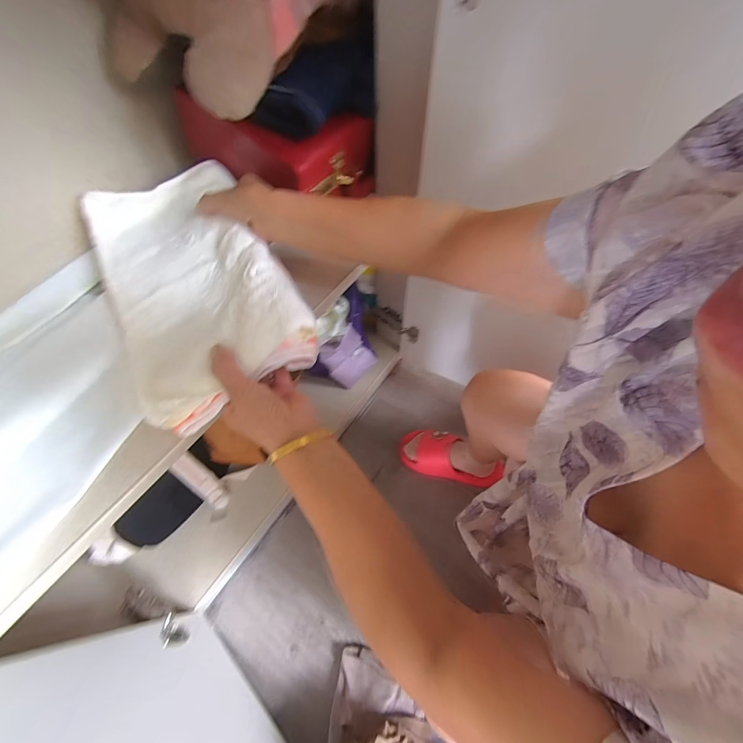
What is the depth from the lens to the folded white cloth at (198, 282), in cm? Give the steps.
Edges: (116, 192), (190, 436)
Physical size across the line of sight ≈ 29.3 cm
Apparent size = sqrt((190 - 116)^2 + (436 - 192)^2) = 255 px
Focal length ≈ 330 px
Distance = focal length * physical size / apparent size = 330 * 29.3 / 255 = 37.9 cm
